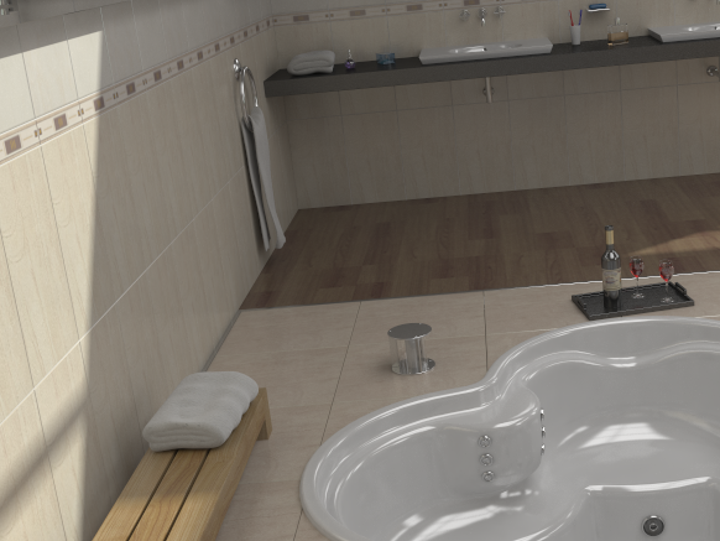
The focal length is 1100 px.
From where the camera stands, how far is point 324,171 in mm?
6077

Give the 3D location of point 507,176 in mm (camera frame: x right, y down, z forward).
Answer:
(814, -517, 5985)

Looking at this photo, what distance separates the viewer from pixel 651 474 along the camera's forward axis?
11.9ft

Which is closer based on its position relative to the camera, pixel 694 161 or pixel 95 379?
pixel 95 379

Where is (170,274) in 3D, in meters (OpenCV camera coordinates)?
(-0.62, 0.01, 3.66)

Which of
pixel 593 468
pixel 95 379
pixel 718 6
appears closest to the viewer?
pixel 95 379

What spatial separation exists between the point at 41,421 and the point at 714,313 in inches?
93.7

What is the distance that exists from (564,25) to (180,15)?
96.2 inches

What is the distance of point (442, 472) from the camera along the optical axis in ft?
11.3

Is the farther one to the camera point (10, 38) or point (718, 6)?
point (718, 6)

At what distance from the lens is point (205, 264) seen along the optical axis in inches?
162

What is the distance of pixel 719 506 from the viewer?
351 centimetres

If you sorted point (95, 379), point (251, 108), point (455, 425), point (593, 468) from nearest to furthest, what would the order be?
point (95, 379)
point (455, 425)
point (593, 468)
point (251, 108)

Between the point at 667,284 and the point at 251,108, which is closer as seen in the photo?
the point at 667,284

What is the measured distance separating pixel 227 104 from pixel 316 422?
1759 mm

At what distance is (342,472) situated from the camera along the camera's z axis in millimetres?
3173

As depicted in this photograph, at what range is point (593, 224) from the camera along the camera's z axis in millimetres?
5166

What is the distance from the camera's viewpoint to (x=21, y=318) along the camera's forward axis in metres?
2.52

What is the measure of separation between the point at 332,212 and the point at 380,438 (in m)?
2.79

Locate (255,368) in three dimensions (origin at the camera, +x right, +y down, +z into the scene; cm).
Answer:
(-36, 34, 391)

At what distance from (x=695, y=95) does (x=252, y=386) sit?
139 inches

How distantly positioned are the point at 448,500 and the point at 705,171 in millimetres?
3168

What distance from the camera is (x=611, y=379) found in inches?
152
